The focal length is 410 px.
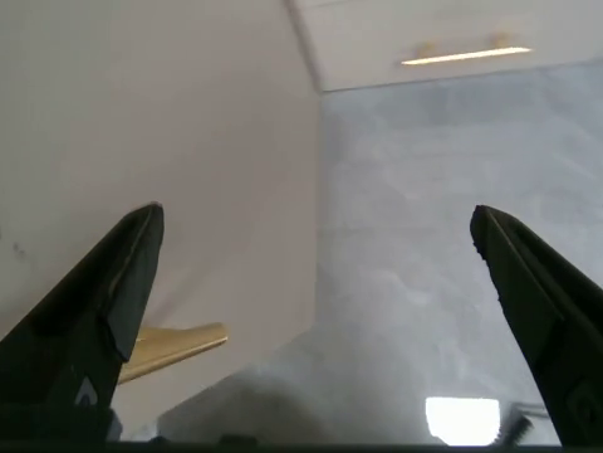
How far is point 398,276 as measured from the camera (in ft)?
2.464

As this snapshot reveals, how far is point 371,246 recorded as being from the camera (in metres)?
0.769

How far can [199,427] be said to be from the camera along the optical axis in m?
0.756

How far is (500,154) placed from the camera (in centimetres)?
76.3

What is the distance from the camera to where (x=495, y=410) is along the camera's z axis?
2.293ft

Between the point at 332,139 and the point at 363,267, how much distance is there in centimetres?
26.0

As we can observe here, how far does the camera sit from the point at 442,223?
29.85 inches

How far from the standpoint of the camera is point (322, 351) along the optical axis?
743 mm

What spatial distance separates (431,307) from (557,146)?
36.9 centimetres

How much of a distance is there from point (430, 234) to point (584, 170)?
29.1 centimetres

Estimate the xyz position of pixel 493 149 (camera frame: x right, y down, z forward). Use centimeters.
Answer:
(35.1, -14.2, 76.7)

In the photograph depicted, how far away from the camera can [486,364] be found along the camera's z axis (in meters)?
0.710

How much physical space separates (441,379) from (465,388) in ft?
0.139

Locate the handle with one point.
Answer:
(179, 342)

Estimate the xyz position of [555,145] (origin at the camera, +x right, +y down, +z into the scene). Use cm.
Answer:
(45.7, -14.6, 75.3)
